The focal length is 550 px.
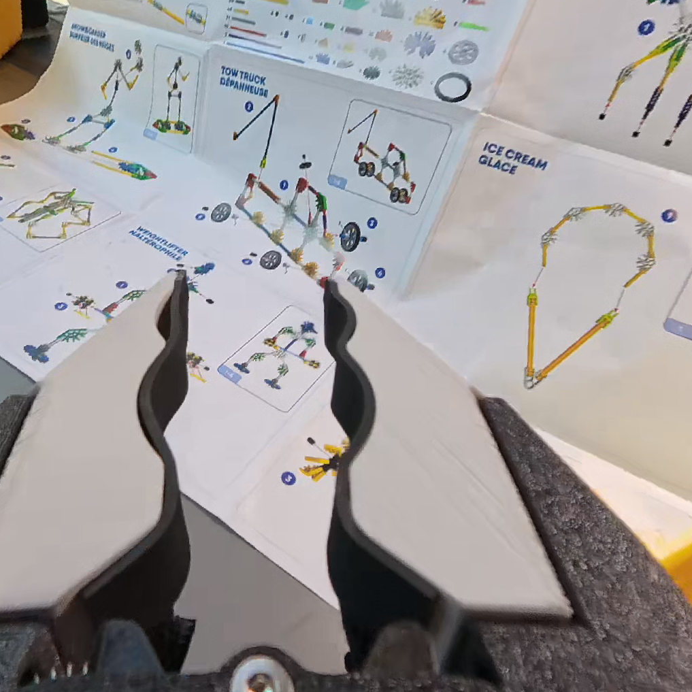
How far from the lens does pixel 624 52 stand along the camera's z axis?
287 mm

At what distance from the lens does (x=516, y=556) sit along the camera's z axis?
7.3 cm

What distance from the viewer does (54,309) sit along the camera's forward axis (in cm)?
28.1

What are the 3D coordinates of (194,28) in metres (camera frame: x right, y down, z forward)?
(-0.108, -0.222, 0.367)

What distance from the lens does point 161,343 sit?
0.337ft

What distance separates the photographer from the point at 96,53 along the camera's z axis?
411mm

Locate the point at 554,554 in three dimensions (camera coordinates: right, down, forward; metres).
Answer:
(0.025, 0.026, 0.074)

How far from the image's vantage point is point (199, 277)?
0.33m

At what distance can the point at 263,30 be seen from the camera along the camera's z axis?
0.35 metres

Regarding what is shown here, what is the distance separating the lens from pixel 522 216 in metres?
0.32

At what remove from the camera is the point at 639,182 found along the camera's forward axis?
293 millimetres

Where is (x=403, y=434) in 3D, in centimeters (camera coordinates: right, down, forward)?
(0.8, 1.4, 9.0)
